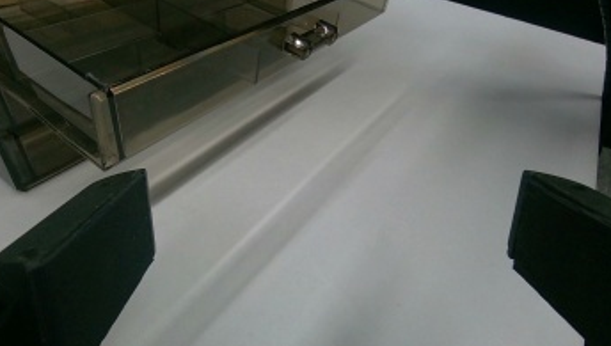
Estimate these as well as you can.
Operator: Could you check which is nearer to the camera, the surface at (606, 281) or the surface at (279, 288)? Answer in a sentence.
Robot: Of the surface at (606, 281) and the surface at (279, 288), the one in front from the camera's view is the surface at (606, 281).
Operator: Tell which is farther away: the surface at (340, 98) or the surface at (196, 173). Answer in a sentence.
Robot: When the surface at (340, 98) and the surface at (196, 173) are compared by camera distance, the farther is the surface at (340, 98).
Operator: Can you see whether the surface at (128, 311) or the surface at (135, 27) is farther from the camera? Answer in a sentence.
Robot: Comparing the surface at (128, 311) with the surface at (135, 27), the object at greater depth is the surface at (135, 27).
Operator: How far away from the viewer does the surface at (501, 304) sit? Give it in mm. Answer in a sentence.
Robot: The z-distance from the camera to the surface at (501, 304) is 190 mm.
